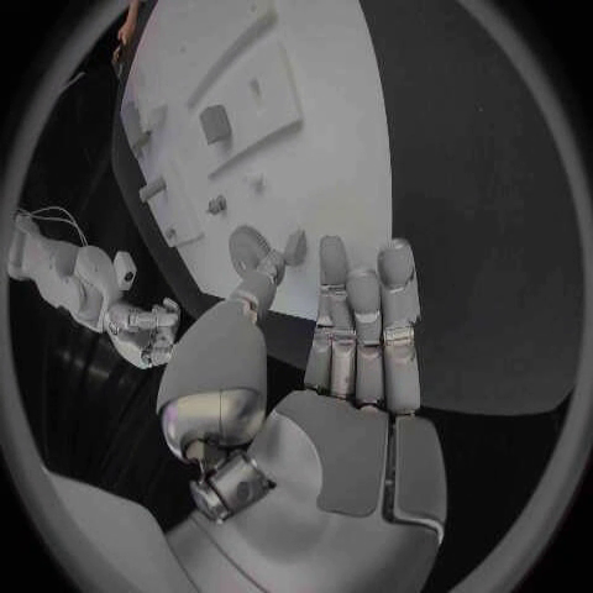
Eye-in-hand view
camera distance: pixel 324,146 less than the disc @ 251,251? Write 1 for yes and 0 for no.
1
